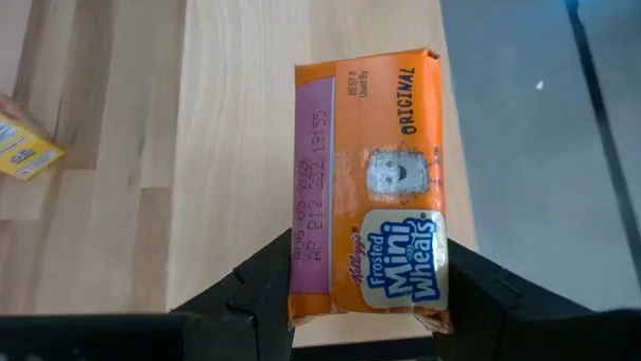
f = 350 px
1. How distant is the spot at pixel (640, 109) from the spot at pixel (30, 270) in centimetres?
218.8 centimeters
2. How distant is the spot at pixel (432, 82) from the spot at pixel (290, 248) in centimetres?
5.6 centimeters
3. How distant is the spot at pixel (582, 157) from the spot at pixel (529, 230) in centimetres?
44.4 centimeters
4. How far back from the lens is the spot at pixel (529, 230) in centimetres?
131.8 centimeters
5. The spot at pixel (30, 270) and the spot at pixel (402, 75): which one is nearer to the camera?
the spot at pixel (402, 75)
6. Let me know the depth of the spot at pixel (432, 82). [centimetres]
8.7 centimeters
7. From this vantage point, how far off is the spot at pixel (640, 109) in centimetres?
155.4 centimeters
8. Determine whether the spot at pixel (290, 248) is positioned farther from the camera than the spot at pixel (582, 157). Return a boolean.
false
